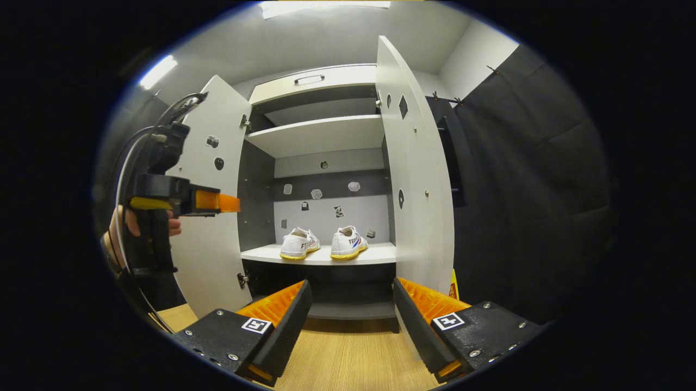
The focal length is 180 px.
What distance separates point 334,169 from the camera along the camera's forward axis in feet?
2.334

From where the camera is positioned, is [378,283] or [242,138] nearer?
[242,138]

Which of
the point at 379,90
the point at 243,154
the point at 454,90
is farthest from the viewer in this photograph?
the point at 454,90

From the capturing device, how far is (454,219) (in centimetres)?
80.5

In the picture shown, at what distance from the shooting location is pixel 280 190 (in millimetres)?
726

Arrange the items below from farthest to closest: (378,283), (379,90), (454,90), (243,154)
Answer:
(454,90)
(378,283)
(243,154)
(379,90)

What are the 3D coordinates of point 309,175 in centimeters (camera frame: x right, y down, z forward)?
(-16.9, -11.9, 72.0)

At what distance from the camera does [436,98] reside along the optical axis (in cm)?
94.6

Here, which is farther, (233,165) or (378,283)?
(378,283)

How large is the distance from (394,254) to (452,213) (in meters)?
0.310

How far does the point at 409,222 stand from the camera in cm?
29.3

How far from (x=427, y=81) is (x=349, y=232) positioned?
2.073 metres

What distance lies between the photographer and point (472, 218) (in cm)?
79.3

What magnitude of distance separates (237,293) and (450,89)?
8.025 feet

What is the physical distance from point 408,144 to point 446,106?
43.27 inches

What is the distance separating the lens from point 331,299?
0.505 meters

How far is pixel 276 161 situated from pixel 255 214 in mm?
308

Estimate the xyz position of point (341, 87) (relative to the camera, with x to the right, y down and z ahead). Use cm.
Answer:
(-2.4, -44.3, 48.2)

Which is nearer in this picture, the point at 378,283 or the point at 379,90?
the point at 379,90

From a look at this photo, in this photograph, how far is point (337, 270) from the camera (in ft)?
2.232

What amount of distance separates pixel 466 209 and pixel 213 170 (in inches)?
44.28

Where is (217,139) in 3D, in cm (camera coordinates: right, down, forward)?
(-36.9, -19.1, 35.5)

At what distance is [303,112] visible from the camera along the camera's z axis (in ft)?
2.056
